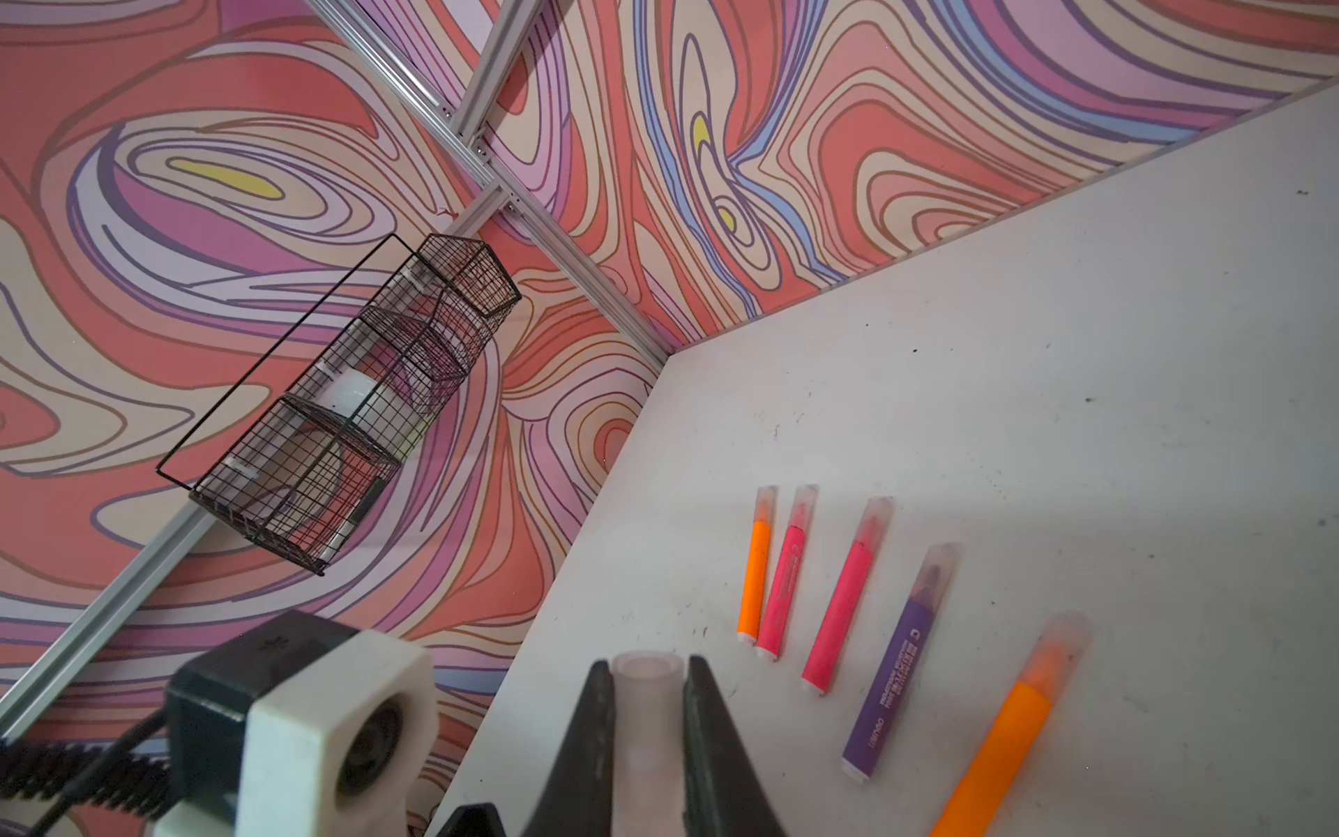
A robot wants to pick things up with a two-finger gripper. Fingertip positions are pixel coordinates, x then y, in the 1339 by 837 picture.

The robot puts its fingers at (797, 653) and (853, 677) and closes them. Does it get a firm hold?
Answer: No

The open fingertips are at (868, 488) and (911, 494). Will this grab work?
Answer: No

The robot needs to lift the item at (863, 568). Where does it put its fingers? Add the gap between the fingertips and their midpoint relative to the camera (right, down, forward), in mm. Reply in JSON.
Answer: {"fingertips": [[832, 583], [876, 596]], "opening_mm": 34, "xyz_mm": [146, 113, 330]}

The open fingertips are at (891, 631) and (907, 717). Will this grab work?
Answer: No

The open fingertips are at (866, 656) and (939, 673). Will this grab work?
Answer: Yes

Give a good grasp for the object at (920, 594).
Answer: [[878, 642], [935, 670]]

